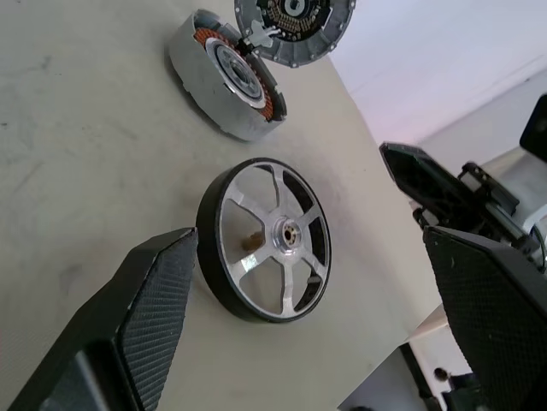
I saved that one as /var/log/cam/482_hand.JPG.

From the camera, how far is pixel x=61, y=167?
~12.4 centimeters.
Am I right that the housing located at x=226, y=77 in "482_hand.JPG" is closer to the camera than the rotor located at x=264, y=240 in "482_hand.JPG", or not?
No.
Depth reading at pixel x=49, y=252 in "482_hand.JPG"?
~10.7 centimeters.
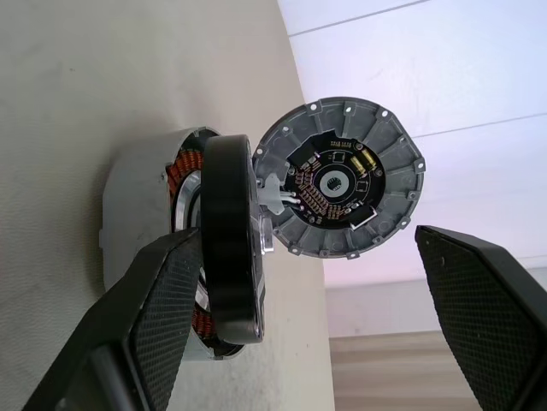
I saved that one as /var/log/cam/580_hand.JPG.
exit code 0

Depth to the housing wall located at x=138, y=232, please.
~10.8 centimeters.
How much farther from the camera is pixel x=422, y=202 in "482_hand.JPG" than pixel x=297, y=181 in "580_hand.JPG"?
4.4 centimeters.
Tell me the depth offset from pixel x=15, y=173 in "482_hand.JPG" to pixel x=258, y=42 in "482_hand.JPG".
~14.9 centimeters.
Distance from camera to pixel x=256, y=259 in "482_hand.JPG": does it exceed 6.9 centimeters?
Yes.
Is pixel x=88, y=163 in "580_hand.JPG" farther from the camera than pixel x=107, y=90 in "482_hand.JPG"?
No.
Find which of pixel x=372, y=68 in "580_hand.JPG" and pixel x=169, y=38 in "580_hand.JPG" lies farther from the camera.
Pixel x=372, y=68 in "580_hand.JPG".
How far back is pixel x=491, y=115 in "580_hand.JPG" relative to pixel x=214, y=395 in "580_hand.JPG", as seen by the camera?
~59.0 centimeters.
